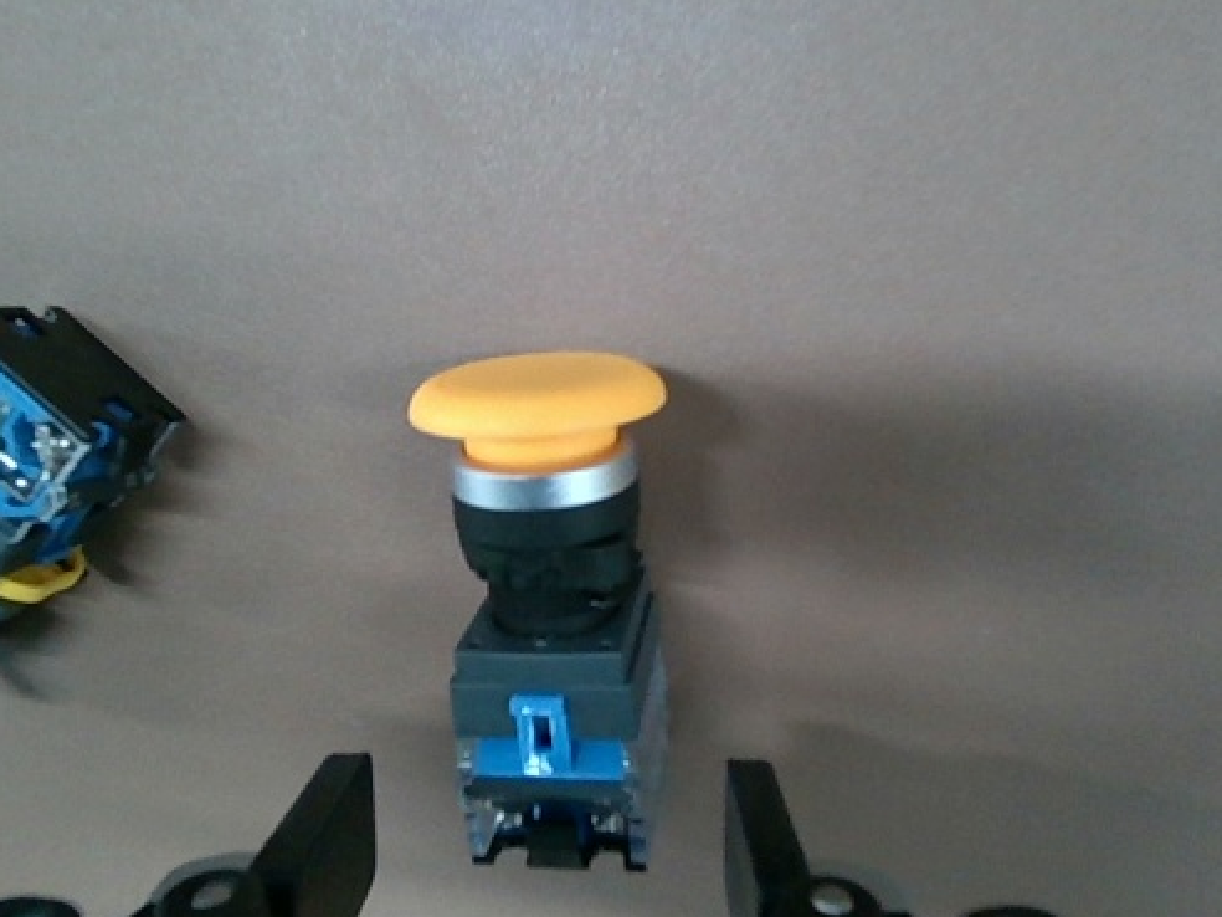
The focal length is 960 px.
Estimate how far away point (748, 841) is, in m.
0.132
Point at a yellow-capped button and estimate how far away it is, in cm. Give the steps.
Position in the image: (530, 413)
Endpoints: (414, 423), (661, 404)
Apparent size = √((661 - 414)² + (423 - 404)²) = 248 px
Physical size ≈ 3.8 cm
Distance from the camera = focal length × physical size / apparent size = 960 × 3.8 / 248 = 14.7 cm
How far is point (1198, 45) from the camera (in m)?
0.143
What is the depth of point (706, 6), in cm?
15.2
